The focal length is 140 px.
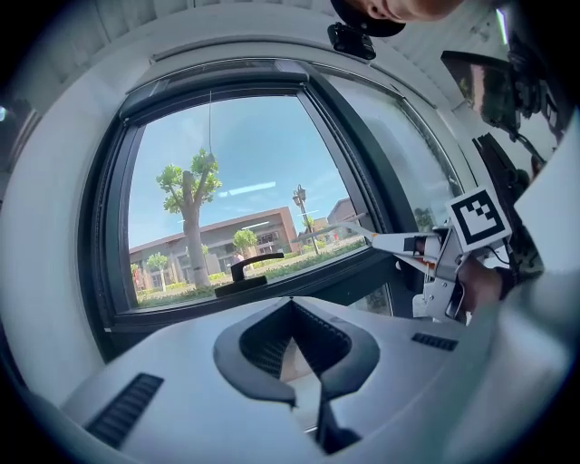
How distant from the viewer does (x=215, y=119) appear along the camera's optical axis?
1.370 ft

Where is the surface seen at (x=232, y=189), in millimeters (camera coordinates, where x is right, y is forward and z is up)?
(-170, 384, 127)

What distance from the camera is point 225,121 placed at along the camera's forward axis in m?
0.42

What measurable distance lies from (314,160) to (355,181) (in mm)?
163

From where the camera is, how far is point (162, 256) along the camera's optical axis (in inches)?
12.09

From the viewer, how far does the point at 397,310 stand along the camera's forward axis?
1.149 feet

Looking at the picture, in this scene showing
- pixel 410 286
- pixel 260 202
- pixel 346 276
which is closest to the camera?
pixel 410 286

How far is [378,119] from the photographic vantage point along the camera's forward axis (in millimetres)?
902

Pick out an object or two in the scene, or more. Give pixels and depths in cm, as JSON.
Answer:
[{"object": "squeegee", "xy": [386, 239], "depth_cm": 18.8}]

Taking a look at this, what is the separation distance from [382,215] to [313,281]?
0.26 metres

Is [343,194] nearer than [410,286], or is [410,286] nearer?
[410,286]

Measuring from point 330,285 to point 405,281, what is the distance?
0.15m

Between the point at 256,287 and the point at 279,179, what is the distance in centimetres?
31.9

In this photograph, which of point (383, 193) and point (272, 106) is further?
point (272, 106)

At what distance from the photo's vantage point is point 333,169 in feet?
1.48

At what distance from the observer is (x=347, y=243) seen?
0.40m

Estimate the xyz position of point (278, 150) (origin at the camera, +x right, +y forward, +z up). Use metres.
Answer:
(-0.036, 0.434, 0.283)

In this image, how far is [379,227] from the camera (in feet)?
1.14
